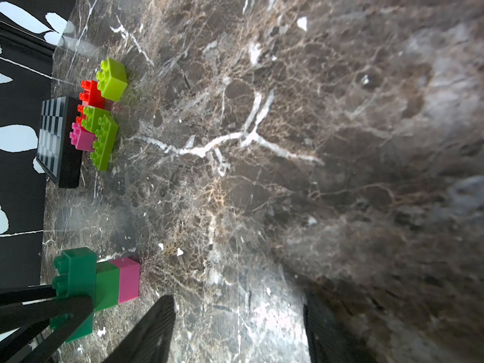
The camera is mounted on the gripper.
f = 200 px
Which side of the pink base brick at pixel column 129, row 279 do I put my fingers on to slide it closer to the gripper, right or left, in the camera view?
Answer:
left
As the camera sees it, are both 'the gripper isn't right of the lighter green brick at pixel column 107, row 285' and 'the lighter green brick at pixel column 107, row 285 isn't left of the gripper' true?
Answer:
no
In a left-right mirrored copy of this photo, which side shows the pink base brick at pixel column 129, row 279, right or left?
Answer:
right
Would a sideways shift to the camera's left take the gripper toward or away from the lighter green brick at pixel column 107, row 285?
Answer:
toward
